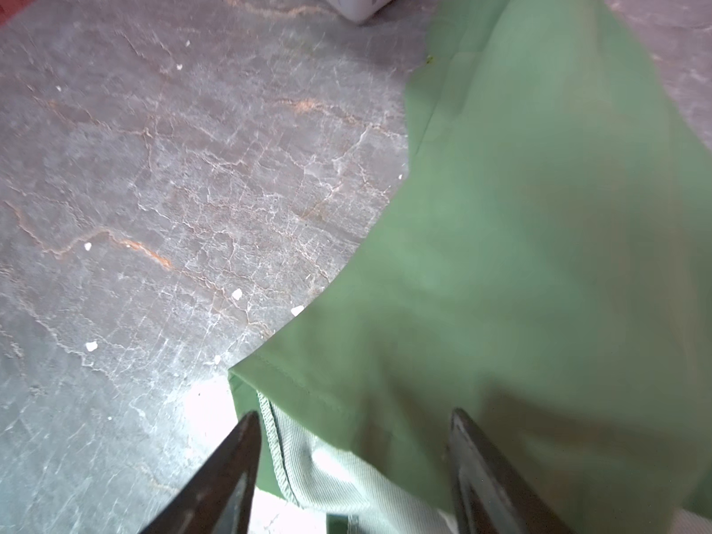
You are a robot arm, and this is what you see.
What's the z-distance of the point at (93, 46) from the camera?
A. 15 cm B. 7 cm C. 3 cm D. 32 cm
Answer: D
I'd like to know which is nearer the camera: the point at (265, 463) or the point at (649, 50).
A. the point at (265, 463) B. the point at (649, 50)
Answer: A
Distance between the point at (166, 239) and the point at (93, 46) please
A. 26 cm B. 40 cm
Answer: A
